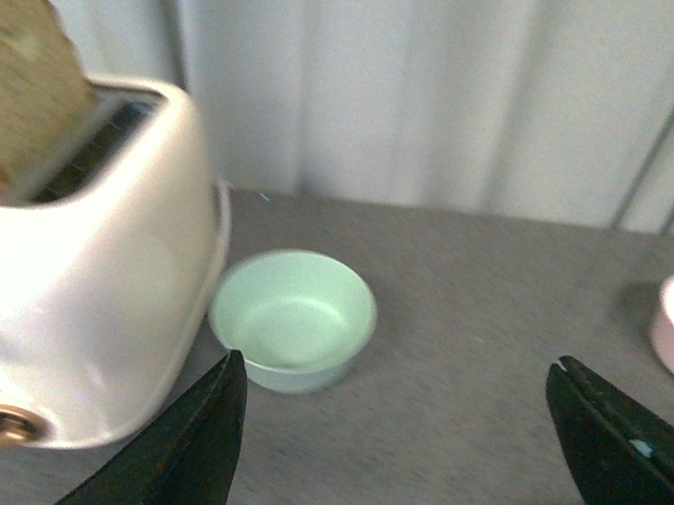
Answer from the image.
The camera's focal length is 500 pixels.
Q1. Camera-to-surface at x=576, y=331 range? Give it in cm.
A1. The surface at x=576, y=331 sits about 44.7 centimeters away.

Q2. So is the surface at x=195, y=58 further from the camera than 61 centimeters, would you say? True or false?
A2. false

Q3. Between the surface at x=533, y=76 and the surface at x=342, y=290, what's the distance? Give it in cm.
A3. Approximately 26.6 centimeters.

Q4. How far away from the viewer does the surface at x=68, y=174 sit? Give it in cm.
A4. Somewhere near 29.3 centimeters.

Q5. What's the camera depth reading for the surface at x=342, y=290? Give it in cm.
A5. About 41.6 centimeters.

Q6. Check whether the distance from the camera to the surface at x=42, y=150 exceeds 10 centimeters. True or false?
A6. true

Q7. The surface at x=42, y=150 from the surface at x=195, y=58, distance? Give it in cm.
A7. Approximately 19.1 centimeters.

